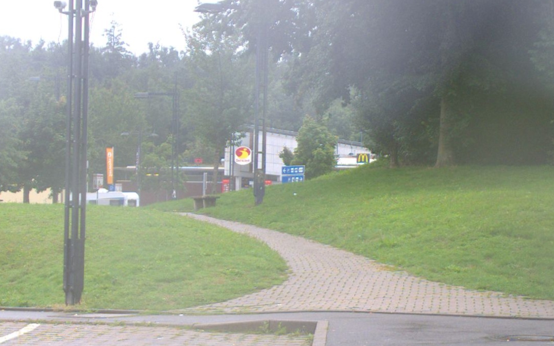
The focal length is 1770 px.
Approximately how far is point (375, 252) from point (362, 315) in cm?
1054

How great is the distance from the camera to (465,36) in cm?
4663

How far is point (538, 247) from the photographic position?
1107 inches

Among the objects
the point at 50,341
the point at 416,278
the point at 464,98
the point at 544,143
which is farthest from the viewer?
the point at 544,143

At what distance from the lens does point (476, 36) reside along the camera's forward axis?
46.0 meters

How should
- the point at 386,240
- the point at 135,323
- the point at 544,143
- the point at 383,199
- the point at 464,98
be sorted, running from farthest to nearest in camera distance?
the point at 544,143 → the point at 464,98 → the point at 383,199 → the point at 386,240 → the point at 135,323

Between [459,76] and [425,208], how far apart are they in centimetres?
1010

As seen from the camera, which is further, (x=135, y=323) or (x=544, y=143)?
(x=544, y=143)

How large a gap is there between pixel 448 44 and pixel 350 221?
1275cm

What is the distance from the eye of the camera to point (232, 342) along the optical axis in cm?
1846

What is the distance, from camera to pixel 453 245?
28748 millimetres

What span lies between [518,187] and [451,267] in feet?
44.6

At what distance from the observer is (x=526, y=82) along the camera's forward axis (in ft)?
163

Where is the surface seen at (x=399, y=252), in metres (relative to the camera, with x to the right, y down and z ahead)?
(2.03, 1.31, 29.28)

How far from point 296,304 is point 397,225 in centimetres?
1166

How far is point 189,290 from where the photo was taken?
23986 millimetres

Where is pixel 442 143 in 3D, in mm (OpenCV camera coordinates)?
(4723, -832, 50565)

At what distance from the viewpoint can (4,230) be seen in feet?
95.2

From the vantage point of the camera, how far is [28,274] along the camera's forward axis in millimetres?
26499

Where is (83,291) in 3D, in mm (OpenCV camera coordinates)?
(-2539, 1551, 23103)

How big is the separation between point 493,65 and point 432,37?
3.97 metres

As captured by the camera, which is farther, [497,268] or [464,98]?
[464,98]

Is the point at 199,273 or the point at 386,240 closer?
the point at 199,273
